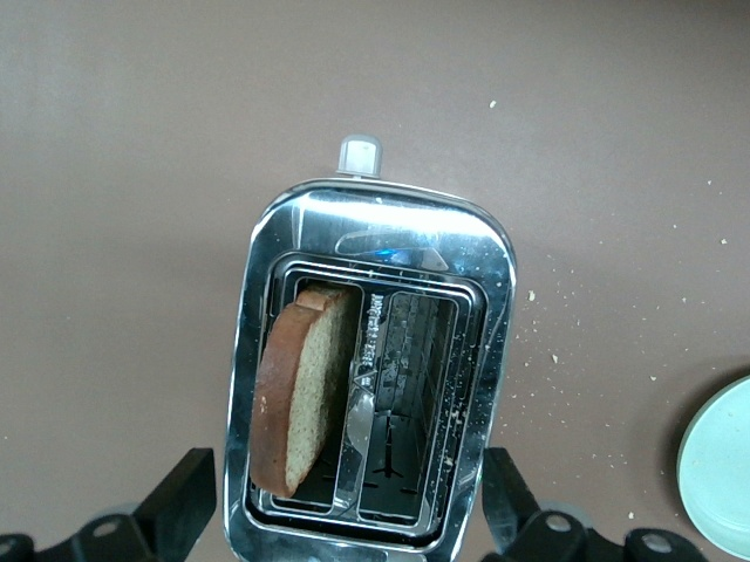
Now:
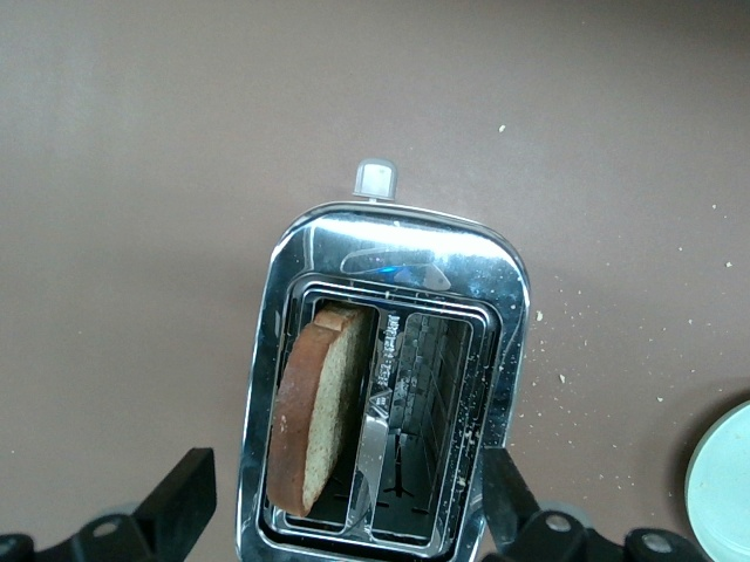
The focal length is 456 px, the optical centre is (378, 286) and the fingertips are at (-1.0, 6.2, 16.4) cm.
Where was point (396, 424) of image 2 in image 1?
[387, 406]
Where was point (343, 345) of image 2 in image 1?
[327, 326]
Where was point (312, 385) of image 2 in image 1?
[292, 366]
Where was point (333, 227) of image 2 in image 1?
[314, 205]
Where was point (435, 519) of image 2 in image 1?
[422, 498]
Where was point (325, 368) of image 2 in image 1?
[306, 348]
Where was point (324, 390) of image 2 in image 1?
[305, 370]
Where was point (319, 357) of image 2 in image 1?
[299, 337]
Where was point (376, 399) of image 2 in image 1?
[361, 380]
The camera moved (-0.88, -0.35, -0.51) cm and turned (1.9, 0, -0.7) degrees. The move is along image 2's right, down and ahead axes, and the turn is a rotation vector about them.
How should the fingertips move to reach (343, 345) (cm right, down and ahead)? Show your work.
In image 1: (327, 326)
Lens distortion: small
Corrected for the turn = (327, 326) rotated by (-1.9, 0, 0.7) degrees = (326, 341)
Shift in x = 326 - 343 = -17 px
Pixels from centre = 326 - 378 = -52 px
Depth = (focal length · move right - pixels from centre · move ahead) / shift = (456 · (-0.88) - (-52) · (-0.51)) / (-17) = (-401.28 - 26.52) / (-17) = -427.8 / (-17) = 25.2 cm
Right of the camera = (x - centre x) · depth / focal length = (343 - 378) · 25.2 / 456 = -1.9 cm
Down from the camera = (y - centre y) · depth / focal length = (345 - 286) · 25.2 / 456 = 3.3 cm
Offset = (right, down, depth) - fingertips = (-1.9, 3.3, 25.2) - (-1.0, 6.2, 16.4) = (-0.9, -2.9, 8.8) cm
Between the fingers? no
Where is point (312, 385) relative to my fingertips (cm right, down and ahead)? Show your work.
In image 1: (292, 366)
Lens distortion: small
Corrected for the turn = (292, 366) rotated by (-1.9, 0, 0.7) degrees = (290, 381)
Shift in x = 290 - 312 = -22 px
Pixels from centre = 290 - 378 = -88 px
Depth = (focal length · move right - pixels from centre · move ahead) / shift = (456 · (-0.88) - (-88) · (-0.51)) / (-22) = (-401.28 - 44.88) / (-22) = -446.16 / (-22) = 20.3 cm
Right of the camera = (x - centre x) · depth / focal length = (312 - 378) · 20.3 / 456 = -2.9 cm
Down from the camera = (y - centre y) · depth / focal length = (385 - 286) · 20.3 / 456 = 4.4 cm
Offset = (right, down, depth) - fingertips = (-2.9, 4.4, 20.3) - (-1.0, 6.2, 16.4) = (-1.9, -1.8, 3.9) cm
Between the fingers? no
